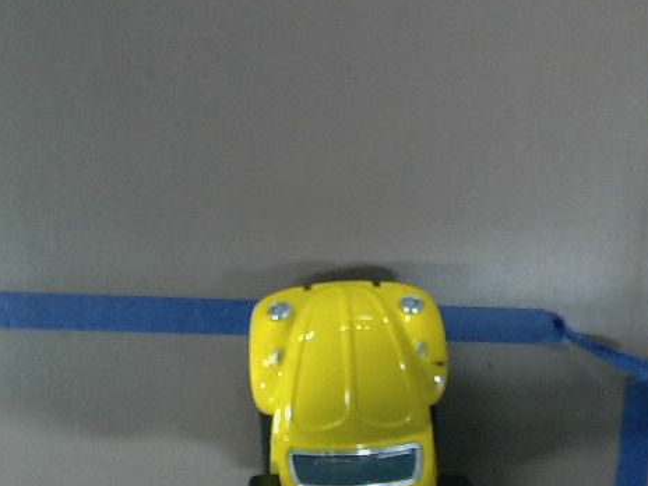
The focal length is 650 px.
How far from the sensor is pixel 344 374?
146 mm

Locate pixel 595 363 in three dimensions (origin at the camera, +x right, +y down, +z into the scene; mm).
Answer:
(78, 35, 184)

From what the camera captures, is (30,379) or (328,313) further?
(30,379)

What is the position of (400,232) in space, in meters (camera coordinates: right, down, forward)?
(0.021, -0.003, 0.178)

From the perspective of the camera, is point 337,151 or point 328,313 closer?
point 328,313

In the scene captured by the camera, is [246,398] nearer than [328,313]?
No

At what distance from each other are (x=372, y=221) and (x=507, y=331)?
0.164 feet

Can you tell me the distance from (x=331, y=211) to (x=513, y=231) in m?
0.051

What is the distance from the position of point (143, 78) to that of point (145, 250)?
0.148ft

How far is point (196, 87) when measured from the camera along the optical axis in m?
0.172

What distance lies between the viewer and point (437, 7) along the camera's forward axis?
17.3 centimetres

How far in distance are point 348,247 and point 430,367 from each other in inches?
1.69

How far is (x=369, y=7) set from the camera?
0.172 meters

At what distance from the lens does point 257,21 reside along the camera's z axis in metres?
0.171

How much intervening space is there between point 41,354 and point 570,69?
0.163 m

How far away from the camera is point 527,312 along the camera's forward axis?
18.2cm

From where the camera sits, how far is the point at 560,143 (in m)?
0.178

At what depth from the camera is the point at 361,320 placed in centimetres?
15.1

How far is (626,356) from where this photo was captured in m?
0.185

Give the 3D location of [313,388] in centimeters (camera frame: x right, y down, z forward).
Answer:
(-0.2, 3.3, 14.6)

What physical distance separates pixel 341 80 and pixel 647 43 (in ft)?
0.271
